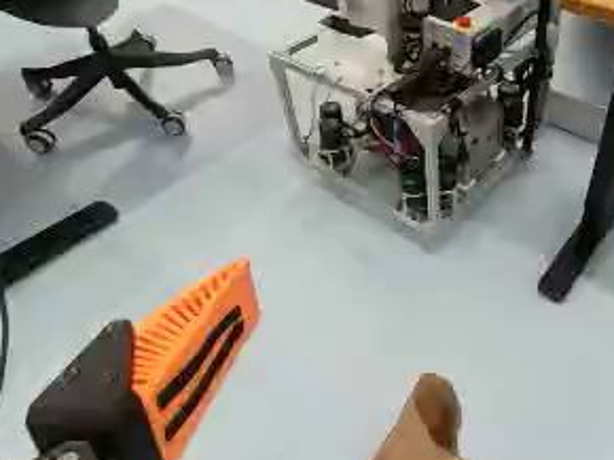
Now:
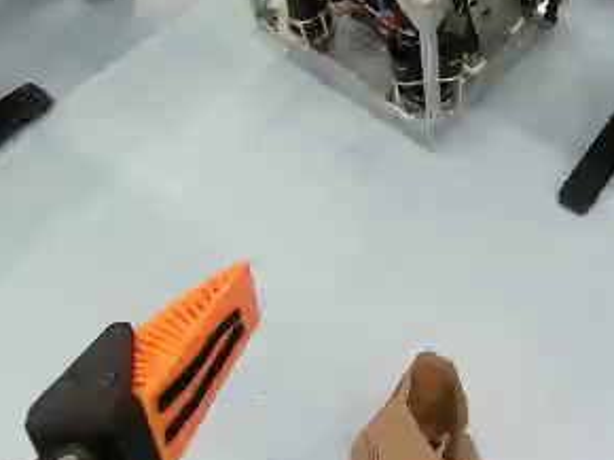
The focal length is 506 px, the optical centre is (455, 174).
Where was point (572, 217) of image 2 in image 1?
[551, 304]
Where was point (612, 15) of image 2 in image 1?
[577, 151]
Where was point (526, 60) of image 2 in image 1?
[507, 183]
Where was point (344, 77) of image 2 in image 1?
[360, 195]
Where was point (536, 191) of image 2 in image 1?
[519, 284]
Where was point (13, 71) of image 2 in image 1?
[87, 192]
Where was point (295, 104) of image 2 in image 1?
[319, 218]
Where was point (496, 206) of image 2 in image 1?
[486, 296]
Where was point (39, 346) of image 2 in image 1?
hidden
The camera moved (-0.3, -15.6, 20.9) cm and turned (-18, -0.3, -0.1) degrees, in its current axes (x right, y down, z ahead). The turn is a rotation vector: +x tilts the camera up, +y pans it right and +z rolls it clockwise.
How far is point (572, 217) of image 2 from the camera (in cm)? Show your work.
In image 1: (551, 304)
Lens distortion: small
With the camera's turn undone = (551, 304) rotated by (18, 0.3, 0.1) degrees = (551, 142)
Parallax in y = 142 - 217 = -75 px
Pixels from centre = 142 - 174 = -32 px
Depth = (focal length × move down - pixels from centre × move ahead) / parallax = (506 × (-15.6) - (-32) × 20.9) / (-75) = (-7893.6 - (-668.8)) / (-75) = -7224.8 / (-75) = 96.3 cm
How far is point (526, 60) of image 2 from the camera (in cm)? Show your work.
In image 1: (507, 183)
Lens distortion: small
With the camera's turn undone = (507, 183) rotated by (18, 0.3, 0.1) degrees = (512, 20)
Parallax in y = 20 - 60 = -40 px
Pixels from centre = 20 - 174 = -154 px
Depth = (focal length × move down - pixels from centre × move ahead) / parallax = (506 × (-15.6) - (-154) × 20.9) / (-40) = (-7893.6 - (-3218.6)) / (-40) = -4675 / (-40) = 116.9 cm
